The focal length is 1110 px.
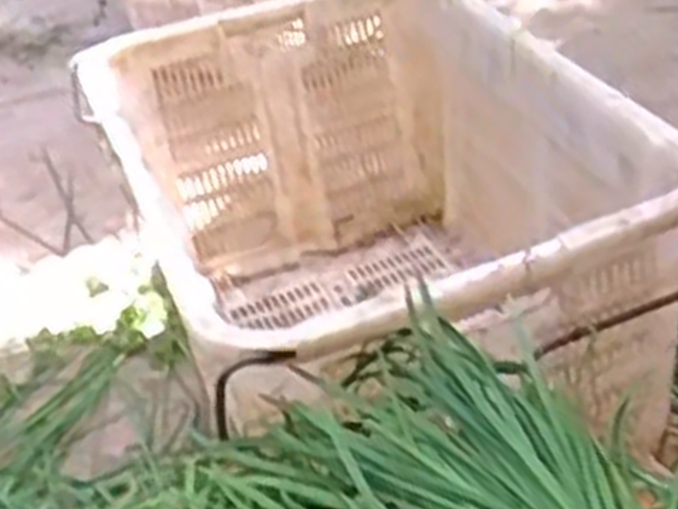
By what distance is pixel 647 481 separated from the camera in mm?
708

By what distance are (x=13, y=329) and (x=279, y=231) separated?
0.339 metres

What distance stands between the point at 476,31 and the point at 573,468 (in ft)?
2.095

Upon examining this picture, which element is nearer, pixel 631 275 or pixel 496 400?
pixel 496 400

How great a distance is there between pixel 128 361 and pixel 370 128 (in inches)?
16.65

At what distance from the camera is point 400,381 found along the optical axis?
0.819m

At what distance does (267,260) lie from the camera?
4.686 feet

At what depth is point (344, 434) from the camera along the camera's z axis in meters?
0.770

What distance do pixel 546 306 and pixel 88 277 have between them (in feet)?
2.459

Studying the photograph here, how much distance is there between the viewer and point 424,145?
141.9cm

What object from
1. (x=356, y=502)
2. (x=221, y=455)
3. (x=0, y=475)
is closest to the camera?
(x=356, y=502)

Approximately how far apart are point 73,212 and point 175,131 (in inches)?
13.21

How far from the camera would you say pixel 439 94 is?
1356 millimetres

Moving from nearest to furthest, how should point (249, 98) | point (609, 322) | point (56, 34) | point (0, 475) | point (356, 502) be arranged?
1. point (356, 502)
2. point (609, 322)
3. point (0, 475)
4. point (249, 98)
5. point (56, 34)

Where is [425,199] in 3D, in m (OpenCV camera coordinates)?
(0.114, -0.072, 1.455)

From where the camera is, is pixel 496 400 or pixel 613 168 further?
pixel 613 168

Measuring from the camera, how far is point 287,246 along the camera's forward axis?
4.695 ft

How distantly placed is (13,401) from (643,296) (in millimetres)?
722

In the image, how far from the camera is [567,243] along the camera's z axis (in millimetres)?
845

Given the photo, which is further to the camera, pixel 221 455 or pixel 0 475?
pixel 0 475

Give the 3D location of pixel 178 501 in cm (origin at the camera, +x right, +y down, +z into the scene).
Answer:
(-11.2, 17.3, 81.2)

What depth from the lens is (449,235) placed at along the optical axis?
144.4 cm

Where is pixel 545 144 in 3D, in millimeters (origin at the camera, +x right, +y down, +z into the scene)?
(218, -116, 1155)
